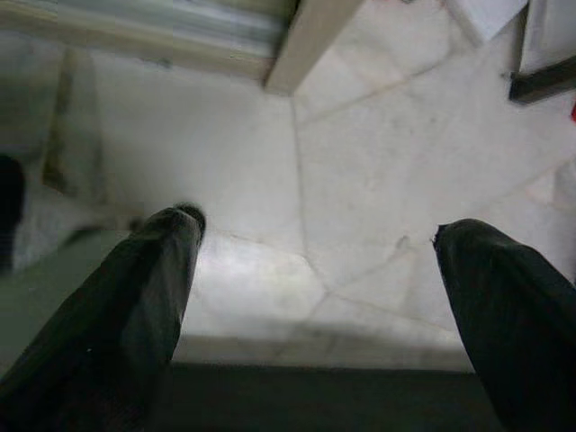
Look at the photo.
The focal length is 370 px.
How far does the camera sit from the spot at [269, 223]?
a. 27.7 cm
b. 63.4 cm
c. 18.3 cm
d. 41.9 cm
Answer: b
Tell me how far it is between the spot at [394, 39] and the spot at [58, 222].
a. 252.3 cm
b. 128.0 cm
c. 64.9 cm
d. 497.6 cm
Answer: c
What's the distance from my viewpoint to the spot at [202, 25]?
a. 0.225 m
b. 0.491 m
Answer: b
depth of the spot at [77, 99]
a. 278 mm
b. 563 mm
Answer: b
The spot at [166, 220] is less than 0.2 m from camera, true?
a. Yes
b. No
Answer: a
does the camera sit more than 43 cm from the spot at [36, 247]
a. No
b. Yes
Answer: b
